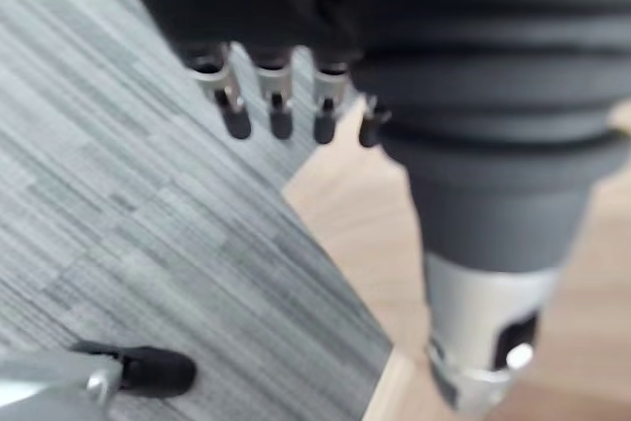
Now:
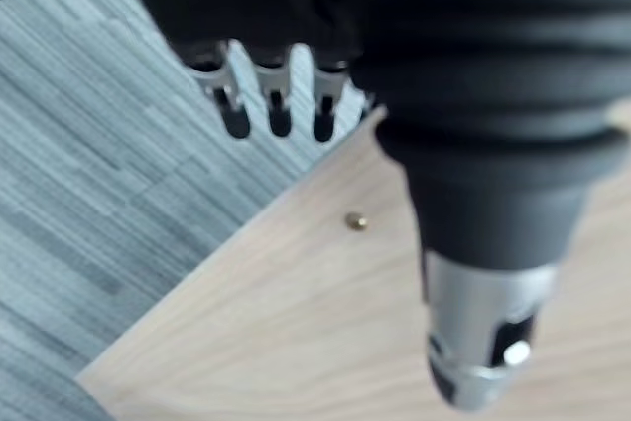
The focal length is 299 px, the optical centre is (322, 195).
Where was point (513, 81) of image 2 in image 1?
on the gripper
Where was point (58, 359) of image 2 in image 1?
[260, 188]
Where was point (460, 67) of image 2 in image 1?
on the gripper
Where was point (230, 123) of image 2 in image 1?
on the gripper
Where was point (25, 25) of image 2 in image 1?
out of view
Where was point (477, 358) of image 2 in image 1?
on the gripper
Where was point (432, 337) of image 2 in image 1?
on the gripper
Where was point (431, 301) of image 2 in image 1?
on the gripper
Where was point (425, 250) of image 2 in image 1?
on the gripper
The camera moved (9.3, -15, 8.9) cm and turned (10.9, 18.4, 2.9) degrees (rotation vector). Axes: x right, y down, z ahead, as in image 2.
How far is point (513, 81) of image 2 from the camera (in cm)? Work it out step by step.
Match in image 1: it moves with the camera, so can't triangulate
Estimated depth ≈ 3.8 cm
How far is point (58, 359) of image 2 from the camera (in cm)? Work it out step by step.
Match in image 1: (260, 188)
Lens distortion: small
Without the rotation = (260, 188) rotated by (-10.9, -18.4, -2.9) degrees = (148, 255)
Shift in y = 255 − 359 = -104 px
Pixels from centre = 255 − 195 = 60 px
Depth = (focal length × move down − pixels from centre × move ahead) ÷ shift = (299 × (-15) − 60 × 8.9) ÷ (-104) = (-4485 − 534) ÷ (-104) = -5019 ÷ (-104) = 48.3 cm
